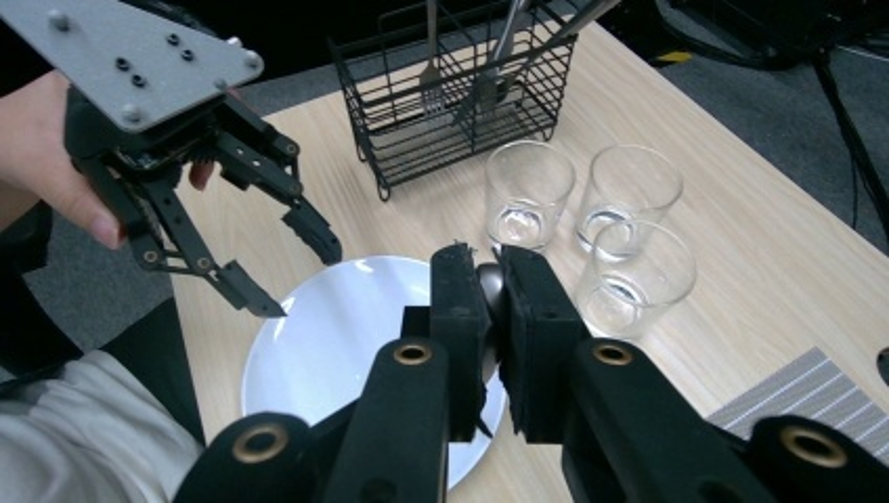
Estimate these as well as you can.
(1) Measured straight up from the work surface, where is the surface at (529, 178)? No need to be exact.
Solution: Its height is 4cm.
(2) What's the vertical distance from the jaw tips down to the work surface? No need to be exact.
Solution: The drop is 27cm.
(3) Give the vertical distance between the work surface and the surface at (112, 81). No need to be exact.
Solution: It's 27cm up.
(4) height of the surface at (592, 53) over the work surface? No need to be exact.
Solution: Its height is 0cm.
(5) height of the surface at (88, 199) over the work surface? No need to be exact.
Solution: It's 20cm up.
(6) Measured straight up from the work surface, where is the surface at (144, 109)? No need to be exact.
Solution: Its height is 26cm.
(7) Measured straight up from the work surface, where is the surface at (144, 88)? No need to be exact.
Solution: It's 26cm up.
